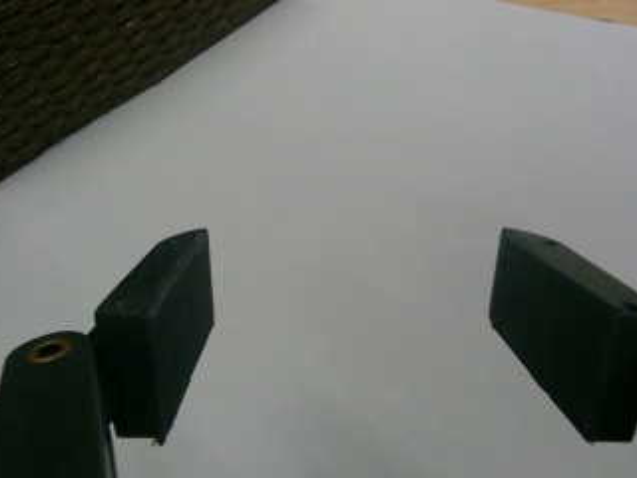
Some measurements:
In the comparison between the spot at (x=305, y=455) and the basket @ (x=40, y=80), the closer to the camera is the spot at (x=305, y=455).
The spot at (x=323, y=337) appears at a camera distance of 221 millimeters.
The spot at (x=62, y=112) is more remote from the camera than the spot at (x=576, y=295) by 276 millimeters.
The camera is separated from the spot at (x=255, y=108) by 347 millimeters.
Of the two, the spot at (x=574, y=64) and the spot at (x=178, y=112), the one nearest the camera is the spot at (x=574, y=64).
